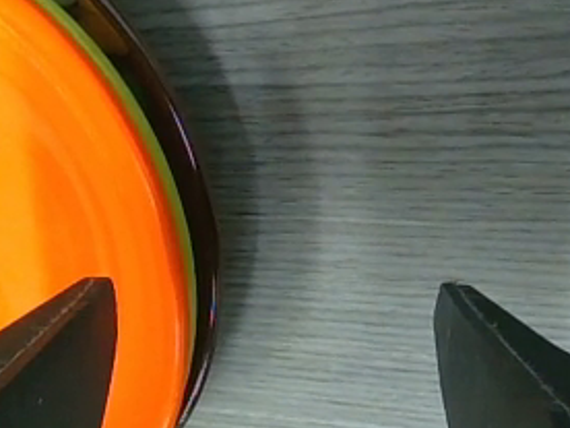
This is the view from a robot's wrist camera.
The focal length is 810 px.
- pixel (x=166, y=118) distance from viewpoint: 16.1cm
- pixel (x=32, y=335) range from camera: 11.1cm
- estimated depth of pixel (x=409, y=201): 17.2cm
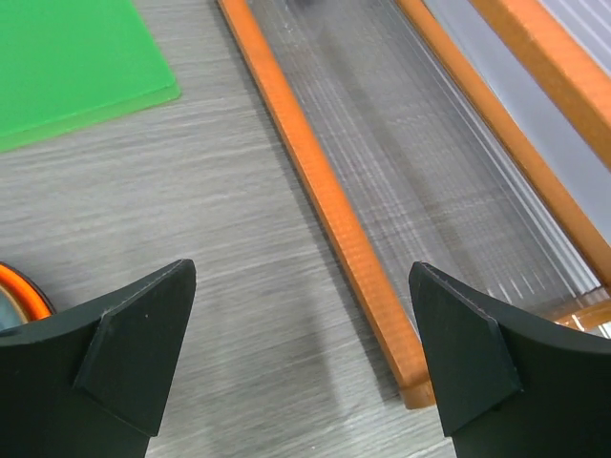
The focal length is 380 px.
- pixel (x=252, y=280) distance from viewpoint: 23.5cm
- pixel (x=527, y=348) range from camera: 7.2cm
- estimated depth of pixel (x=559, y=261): 26.9cm
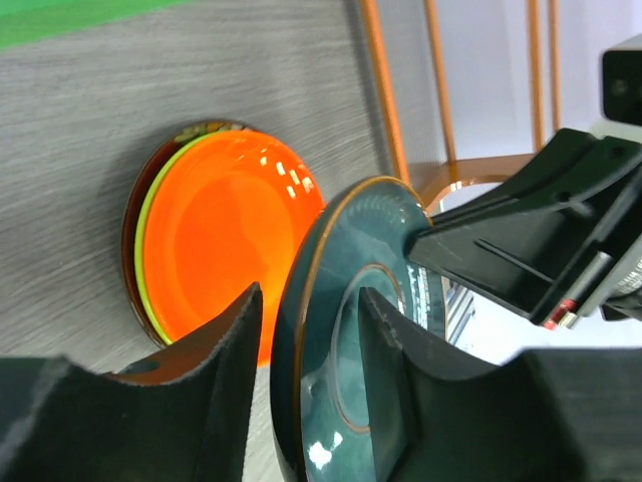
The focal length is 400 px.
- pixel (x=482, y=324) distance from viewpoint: 76.9cm
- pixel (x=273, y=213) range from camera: 28.4cm
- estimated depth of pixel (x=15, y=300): 17.5cm
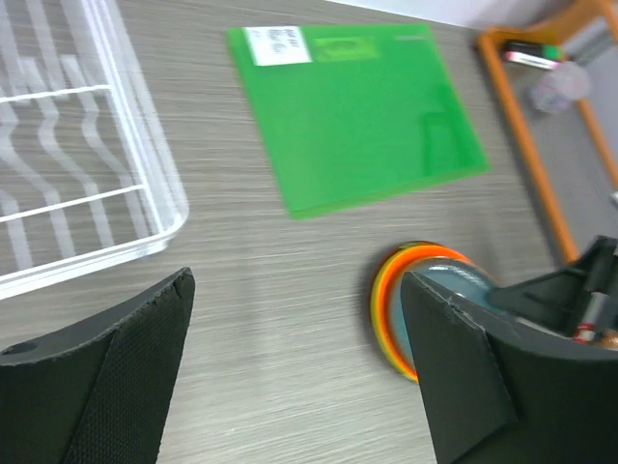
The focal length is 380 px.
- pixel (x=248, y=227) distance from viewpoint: 39.1cm
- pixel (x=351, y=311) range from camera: 39.9cm
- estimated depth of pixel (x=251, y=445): 33.0cm
